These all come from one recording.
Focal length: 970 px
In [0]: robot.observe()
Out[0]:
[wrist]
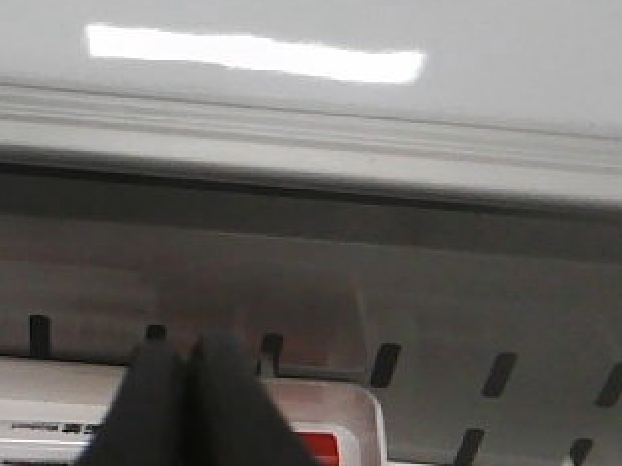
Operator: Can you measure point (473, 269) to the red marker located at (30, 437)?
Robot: 15.7cm
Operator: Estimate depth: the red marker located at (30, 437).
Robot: 33.1cm
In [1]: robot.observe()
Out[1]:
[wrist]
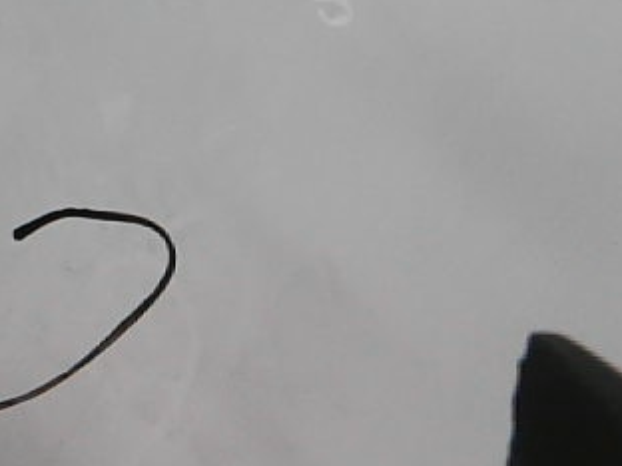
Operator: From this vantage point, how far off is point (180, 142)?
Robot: 28.7cm
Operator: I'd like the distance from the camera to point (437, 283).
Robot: 25.3cm
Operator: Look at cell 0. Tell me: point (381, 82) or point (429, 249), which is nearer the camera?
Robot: point (381, 82)
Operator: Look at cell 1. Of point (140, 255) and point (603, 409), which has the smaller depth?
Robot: point (603, 409)
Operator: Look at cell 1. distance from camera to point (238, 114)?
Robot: 27.9cm
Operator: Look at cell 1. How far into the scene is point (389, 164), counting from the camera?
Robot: 25.9cm
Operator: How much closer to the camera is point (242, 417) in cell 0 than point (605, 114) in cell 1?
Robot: 14.3cm
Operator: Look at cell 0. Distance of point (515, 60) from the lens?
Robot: 24.0cm
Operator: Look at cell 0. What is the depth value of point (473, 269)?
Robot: 30.0cm
